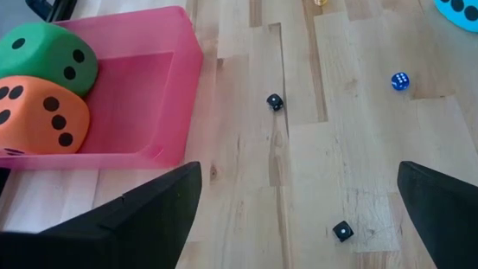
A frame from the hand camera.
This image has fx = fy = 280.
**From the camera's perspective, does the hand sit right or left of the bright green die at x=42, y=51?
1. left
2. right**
2

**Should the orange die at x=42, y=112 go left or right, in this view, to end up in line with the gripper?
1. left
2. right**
2

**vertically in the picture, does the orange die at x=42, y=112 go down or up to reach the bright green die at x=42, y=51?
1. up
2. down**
1

